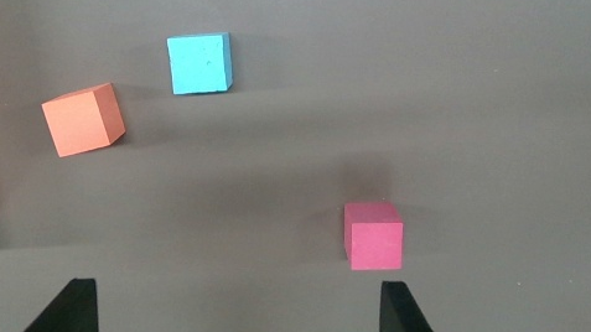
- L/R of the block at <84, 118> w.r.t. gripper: Left
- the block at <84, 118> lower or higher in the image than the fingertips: Higher
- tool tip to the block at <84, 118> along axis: 35.5 cm
